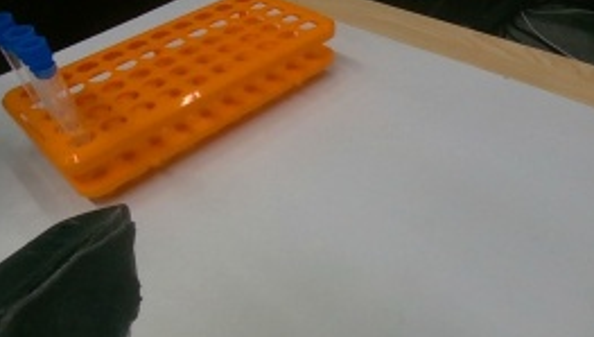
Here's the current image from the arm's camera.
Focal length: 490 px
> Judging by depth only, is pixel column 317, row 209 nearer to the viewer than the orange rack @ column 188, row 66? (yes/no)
Yes
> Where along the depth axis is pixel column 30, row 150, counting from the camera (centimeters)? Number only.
40.8
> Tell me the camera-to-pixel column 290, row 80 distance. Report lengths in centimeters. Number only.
41.1
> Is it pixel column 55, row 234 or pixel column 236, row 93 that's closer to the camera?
pixel column 55, row 234
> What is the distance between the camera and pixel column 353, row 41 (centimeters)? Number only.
48.6
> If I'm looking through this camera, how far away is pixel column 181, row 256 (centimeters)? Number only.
30.3
